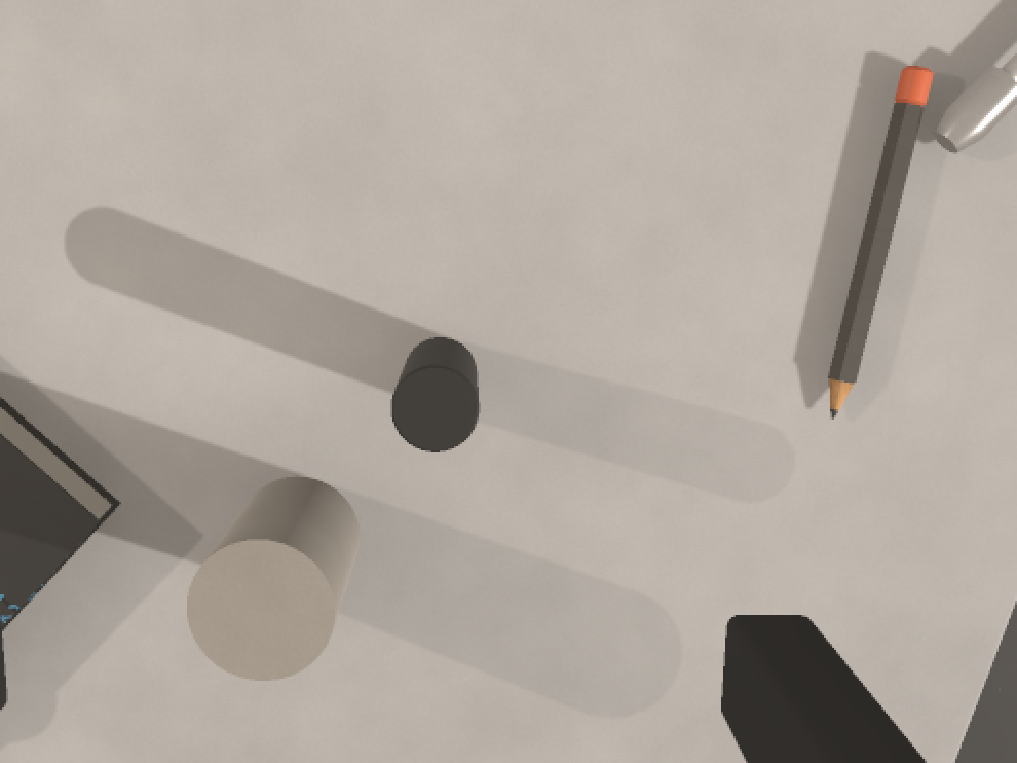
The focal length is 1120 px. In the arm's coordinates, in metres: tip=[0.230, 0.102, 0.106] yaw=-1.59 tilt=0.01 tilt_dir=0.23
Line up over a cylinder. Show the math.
Cylinder: at (436, 395)
Spot straight below the gripper: (421, 408)
Offset right in the picture: about 0.004 m
Offset up in the picture: about 0.003 m
Picture right, in the arm's axes = (cos(yaw), sin(yaw)) = (cos(-1.59), sin(-1.59)) = (-0.019, -1.000)
Picture up, in the arm's axes = (-sin(yaw), cos(yaw)) = (1.000, -0.019)
Move = offset right * picture right + offset up * picture up = 0.004 * (-0.019, -1.000) + 0.003 * (1.000, -0.019) = (0.003, -0.004) m
Goal = tip + move = (0.230, 0.102) + (0.003, -0.004) = (0.233, 0.098) m
Distance to move = sqrt(0.003^2 + (-0.004)^2) = 0.005 m
Lined up before moving (within 0.02 m)? 0.005 < 0.02, so yes
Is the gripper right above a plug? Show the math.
Plug: at (1005, 83)
Spot straight below the gripper: (421, 408)
Offset right in the picture: about 0.156 m
Offset up in the picture: about 0.083 m
Picture right, in the arm's axes = (cos(yaw), sin(yaw)) = (cos(-1.59), sin(-1.59)) = (-0.019, -1.000)
Picture up, in the arm's axes = (-sin(yaw), cos(yaw)) = (1.000, -0.019)
Move = offset right * picture right + offset up * picture up = 0.156 * (-0.019, -1.000) + 0.083 * (1.000, -0.019) = (0.080, -0.158) m
Goal = tip + move = (0.230, 0.102) + (0.080, -0.158) = (0.310, -0.056) m
Distance to move = sqrt(0.080^2 + (-0.158)^2) = 0.177 m
Lined up (within 0.02 m)? 0.177 >= 0.02, so no
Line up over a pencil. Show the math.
Pencil: at (878, 231)
Spot straight below the gripper: (421, 408)
Offset right in the picture: about 0.127 m
Offset up in the picture: about 0.042 m
Picture right, in the arm's axes = (cos(yaw), sin(yaw)) = (cos(-1.59), sin(-1.59)) = (-0.019, -1.000)
Picture up, in the arm's axes = (-sin(yaw), cos(yaw)) = (1.000, -0.019)
Move = offset right * picture right + offset up * picture up = 0.127 * (-0.019, -1.000) + 0.042 * (1.000, -0.019) = (0.040, -0.128) m
Goal = tip + move = (0.230, 0.102) + (0.040, -0.128) = (0.270, -0.026) m
Distance to move = sqrt(0.040^2 + (-0.128)^2) = 0.134 m
Lined up before moving (within 0.02 m)? 0.134 >= 0.02, so no
